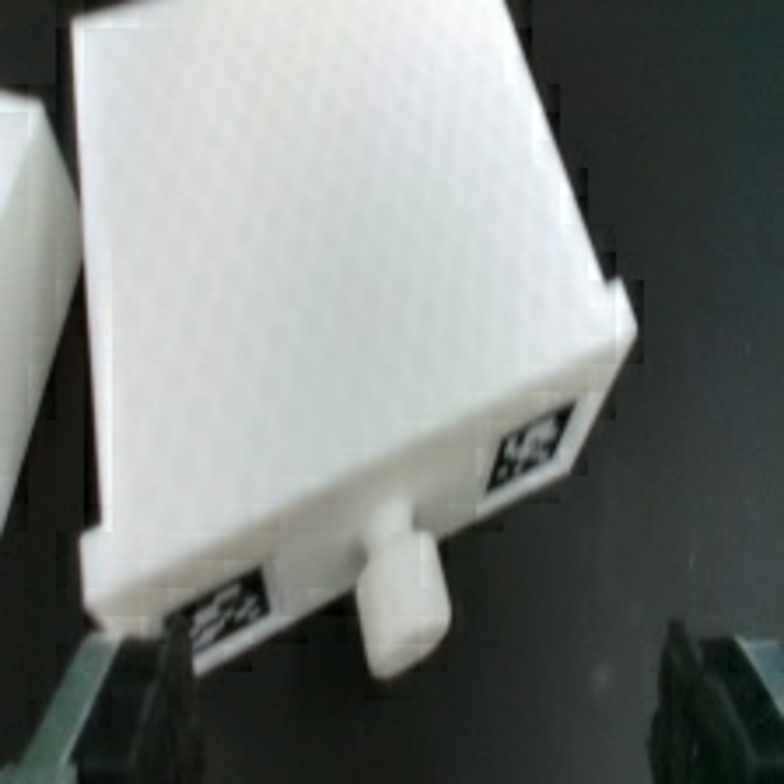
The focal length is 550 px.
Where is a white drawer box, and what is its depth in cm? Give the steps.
Location: (334, 299)
Endpoints: (91, 342), (633, 332)
Span in pixels = sqrt((633 - 91)**2 + (342 - 332)**2) = 542 px
Real span ~ 11.4 cm
Distance = focal length * real span / span in pixels = 550 * 11.4 / 542 = 11.6 cm
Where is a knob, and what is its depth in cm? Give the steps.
Location: (397, 596)
Endpoints: (353, 595), (443, 579)
Span in pixels = sqrt((443 - 353)**2 + (595 - 579)**2) = 91 px
Real span ~ 2.0 cm
Distance = focal length * real span / span in pixels = 550 * 2.0 / 91 = 12.1 cm
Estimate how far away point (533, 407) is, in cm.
12.3
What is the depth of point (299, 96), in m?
0.133
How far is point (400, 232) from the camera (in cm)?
12.4
